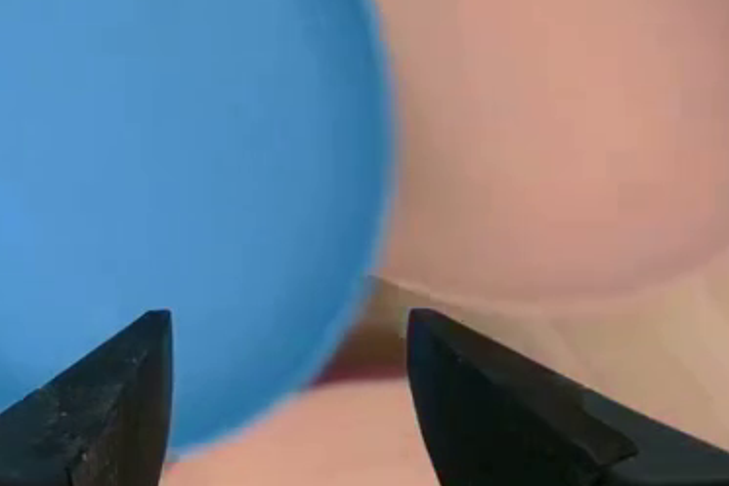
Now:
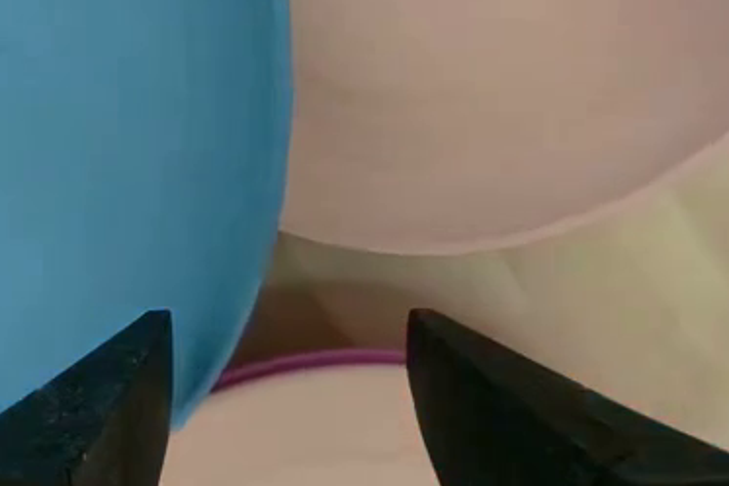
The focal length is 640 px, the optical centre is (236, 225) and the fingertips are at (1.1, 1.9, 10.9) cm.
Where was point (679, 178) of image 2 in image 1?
[712, 273]
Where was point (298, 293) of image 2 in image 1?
[388, 332]
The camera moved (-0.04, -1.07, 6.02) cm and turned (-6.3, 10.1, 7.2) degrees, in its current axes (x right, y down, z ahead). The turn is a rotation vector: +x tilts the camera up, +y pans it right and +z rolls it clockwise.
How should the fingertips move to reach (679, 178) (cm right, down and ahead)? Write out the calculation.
Match in image 1: (712, 273)
Lens distortion: small
Without the rotation = (712, 273) rotated by (6.3, -10.1, -7.2) degrees = (555, 154)
Shift in x = 555 − 679 = -124 px
Pixels from centre = 555 − 236 = 319 px
Depth = (focal length × move right − pixels from centre × move ahead) ÷ shift = (640 × (-0.04) − 319 × 6.02) ÷ (-124) = (-25.6 − 1920.38) ÷ (-124) = -1945.98 ÷ (-124) = 15.7 cm
Right of the camera = (x − centre x) × depth ÷ focal length = (679 − 236) × 15.7 ÷ 640 = 10.9 cm
Down from the camera = (y − centre y) × depth ÷ focal length = (178 − 225) × 15.7 ÷ 640 = -1.2 cm
Offset = (right, down, depth) − fingertips = (10.9, -1.2, 15.7) − (1.1, 1.9, 10.9) = (9.8, -3.1, 4.8) cm
Between the fingers? no
